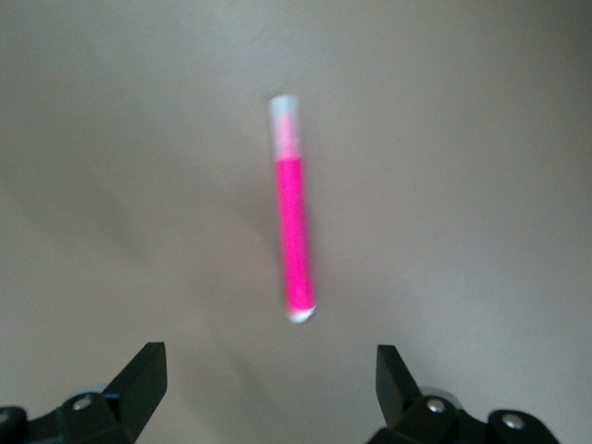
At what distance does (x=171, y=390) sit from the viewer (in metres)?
0.229

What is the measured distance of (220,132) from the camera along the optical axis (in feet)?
0.688

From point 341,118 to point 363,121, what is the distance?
0.013 metres

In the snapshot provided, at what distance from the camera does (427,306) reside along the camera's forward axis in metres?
0.223

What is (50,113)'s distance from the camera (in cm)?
20.8

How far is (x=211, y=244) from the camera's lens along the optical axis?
0.218 m

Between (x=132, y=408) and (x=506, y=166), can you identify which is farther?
(x=506, y=166)

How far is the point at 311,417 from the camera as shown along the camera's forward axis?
23.1cm

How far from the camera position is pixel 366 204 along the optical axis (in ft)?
0.705

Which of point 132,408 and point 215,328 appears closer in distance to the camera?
point 132,408

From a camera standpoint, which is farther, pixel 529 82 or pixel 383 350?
pixel 529 82

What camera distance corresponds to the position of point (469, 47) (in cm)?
20.4

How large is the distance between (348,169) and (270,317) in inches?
4.04

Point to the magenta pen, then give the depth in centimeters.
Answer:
(291, 236), 21.0 centimeters

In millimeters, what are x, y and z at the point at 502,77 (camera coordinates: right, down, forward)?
(119, -85, 206)

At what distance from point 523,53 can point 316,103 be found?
0.401 ft

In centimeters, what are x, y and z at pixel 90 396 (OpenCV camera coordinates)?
(-6.5, 5.4, 11.1)

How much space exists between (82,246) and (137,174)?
0.186 ft
